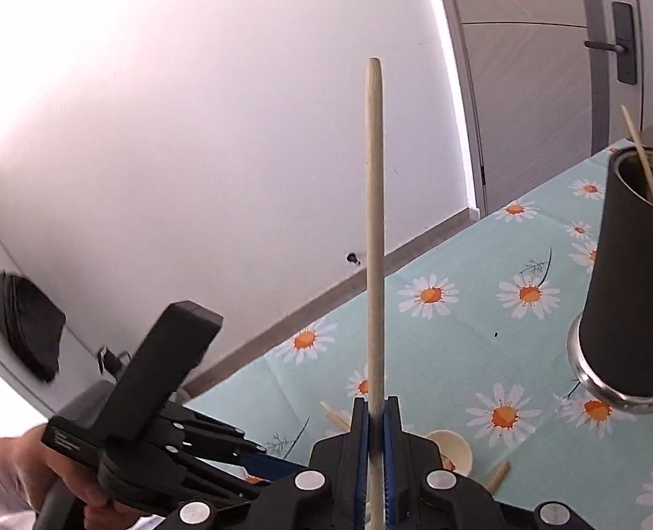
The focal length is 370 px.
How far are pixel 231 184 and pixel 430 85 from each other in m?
0.968

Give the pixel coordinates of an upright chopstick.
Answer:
(374, 221)

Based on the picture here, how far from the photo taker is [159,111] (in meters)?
1.112

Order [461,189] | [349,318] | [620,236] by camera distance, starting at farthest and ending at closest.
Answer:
1. [461,189]
2. [349,318]
3. [620,236]

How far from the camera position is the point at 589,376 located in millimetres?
219

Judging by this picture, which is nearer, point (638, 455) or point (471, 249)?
point (638, 455)

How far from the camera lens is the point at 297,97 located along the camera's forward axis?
1.298 meters

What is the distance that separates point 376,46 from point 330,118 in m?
0.372

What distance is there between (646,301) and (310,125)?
137.3 cm

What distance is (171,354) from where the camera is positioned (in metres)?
0.161

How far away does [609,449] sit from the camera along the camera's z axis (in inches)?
6.86

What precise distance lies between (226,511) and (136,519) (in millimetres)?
169

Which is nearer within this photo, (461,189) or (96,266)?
(96,266)

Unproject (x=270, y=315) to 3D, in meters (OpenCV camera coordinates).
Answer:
(-0.262, 0.229, 1.678)

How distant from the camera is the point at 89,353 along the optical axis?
1245 millimetres

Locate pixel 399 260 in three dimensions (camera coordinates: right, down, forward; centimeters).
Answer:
(36.4, -2.5, 180.5)

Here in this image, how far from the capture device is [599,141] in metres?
0.989

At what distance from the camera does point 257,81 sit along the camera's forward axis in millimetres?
1211
